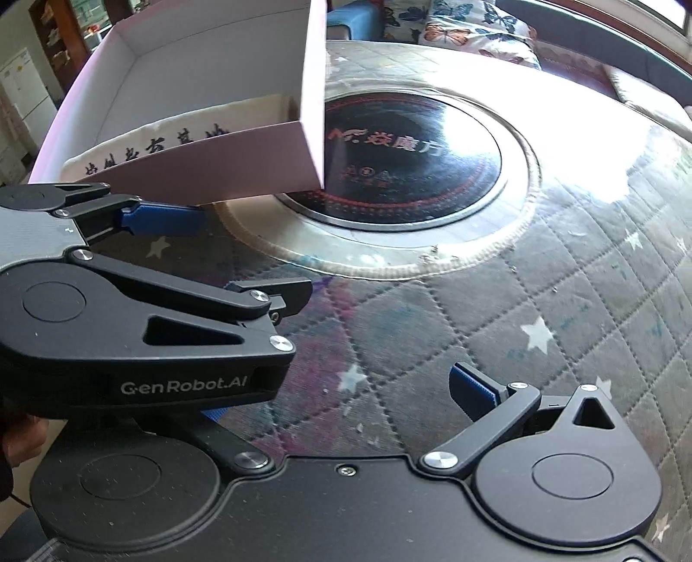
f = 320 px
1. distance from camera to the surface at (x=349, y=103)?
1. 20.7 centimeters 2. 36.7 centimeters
2. 36.7 centimeters
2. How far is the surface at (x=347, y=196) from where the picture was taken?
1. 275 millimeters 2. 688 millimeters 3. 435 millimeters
1. 275 millimeters
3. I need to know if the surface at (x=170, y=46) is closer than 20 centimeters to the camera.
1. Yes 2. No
2. No
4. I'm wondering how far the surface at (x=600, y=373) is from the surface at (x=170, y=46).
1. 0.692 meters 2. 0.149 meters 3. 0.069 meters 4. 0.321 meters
1. 0.692 meters
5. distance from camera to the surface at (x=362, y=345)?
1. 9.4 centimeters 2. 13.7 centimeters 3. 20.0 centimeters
3. 20.0 centimeters
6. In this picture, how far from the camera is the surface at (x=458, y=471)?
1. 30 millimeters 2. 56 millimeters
2. 56 millimeters
